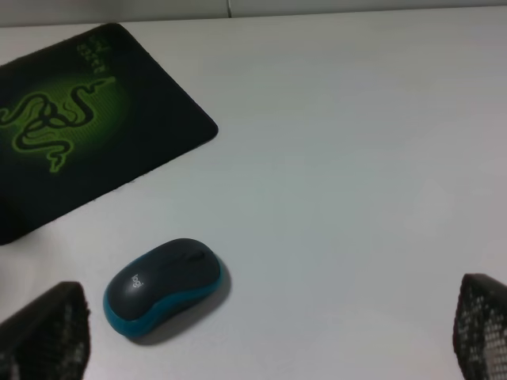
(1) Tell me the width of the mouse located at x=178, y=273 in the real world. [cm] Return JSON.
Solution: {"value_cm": 5.4}
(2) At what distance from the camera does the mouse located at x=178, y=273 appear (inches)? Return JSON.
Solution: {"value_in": 14.9}
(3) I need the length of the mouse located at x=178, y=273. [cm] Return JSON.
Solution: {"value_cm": 9.7}
